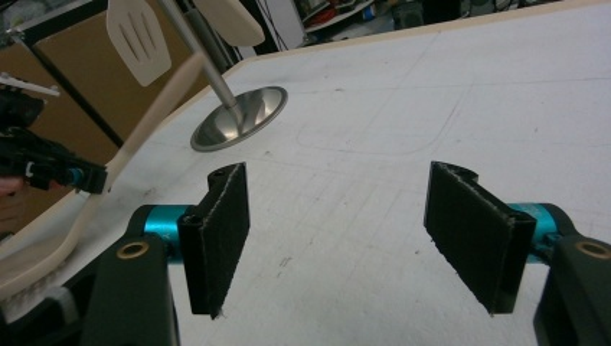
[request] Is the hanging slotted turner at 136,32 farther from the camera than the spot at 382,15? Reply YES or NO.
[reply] NO.
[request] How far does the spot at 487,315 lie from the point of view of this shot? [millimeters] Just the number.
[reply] 137
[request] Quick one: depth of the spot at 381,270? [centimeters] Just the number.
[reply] 17.4
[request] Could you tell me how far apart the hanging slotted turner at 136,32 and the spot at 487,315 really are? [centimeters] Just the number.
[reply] 43.1
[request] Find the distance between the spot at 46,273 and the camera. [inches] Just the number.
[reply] 12.4
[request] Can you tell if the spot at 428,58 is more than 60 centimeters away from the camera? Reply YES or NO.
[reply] NO.
